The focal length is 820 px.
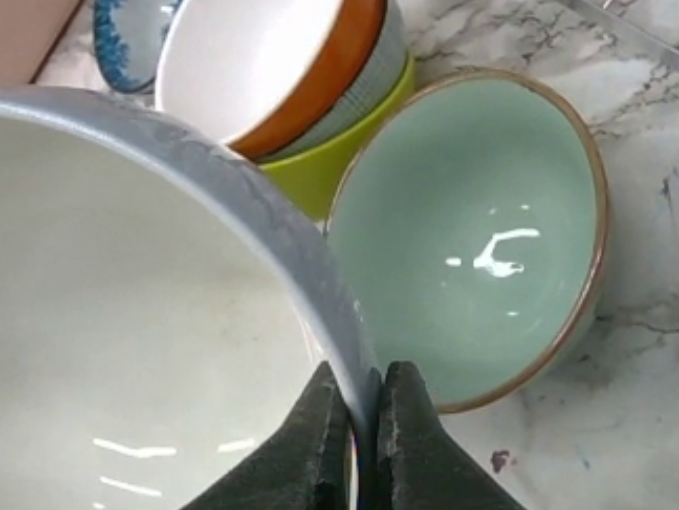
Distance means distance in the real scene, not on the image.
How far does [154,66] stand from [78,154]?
1.096 ft

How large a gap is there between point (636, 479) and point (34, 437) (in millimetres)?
196

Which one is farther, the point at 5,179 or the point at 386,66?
the point at 386,66

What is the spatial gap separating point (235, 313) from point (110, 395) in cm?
3.5

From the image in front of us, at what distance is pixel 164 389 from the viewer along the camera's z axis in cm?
18.7

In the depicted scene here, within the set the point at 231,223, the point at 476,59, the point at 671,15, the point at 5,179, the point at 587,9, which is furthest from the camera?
the point at 476,59

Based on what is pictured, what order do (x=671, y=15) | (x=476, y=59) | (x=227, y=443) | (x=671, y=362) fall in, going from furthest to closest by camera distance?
(x=476, y=59) → (x=671, y=15) → (x=671, y=362) → (x=227, y=443)

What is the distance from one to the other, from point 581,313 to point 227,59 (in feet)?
0.711

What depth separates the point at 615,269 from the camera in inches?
11.84

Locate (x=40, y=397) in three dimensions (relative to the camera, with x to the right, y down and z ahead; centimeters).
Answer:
(-6.6, 3.2, 18.6)

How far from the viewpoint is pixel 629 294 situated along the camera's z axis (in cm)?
29.4

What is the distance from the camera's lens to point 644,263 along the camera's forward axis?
29.3cm

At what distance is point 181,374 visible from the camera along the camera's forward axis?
7.31 inches

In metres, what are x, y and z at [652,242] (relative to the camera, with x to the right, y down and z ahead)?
(0.115, -0.005, 0.293)

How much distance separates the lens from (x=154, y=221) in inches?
6.78

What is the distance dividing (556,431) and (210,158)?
0.718 feet

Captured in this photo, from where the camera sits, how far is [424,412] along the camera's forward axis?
11.4 centimetres

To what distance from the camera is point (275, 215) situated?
125mm

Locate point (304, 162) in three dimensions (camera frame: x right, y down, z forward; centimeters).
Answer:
(-1.3, -3.6, 32.6)

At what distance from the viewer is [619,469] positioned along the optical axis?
28.1 cm

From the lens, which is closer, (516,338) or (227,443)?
(227,443)

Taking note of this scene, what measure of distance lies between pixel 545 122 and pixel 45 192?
169 millimetres

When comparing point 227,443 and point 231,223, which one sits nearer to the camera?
point 231,223
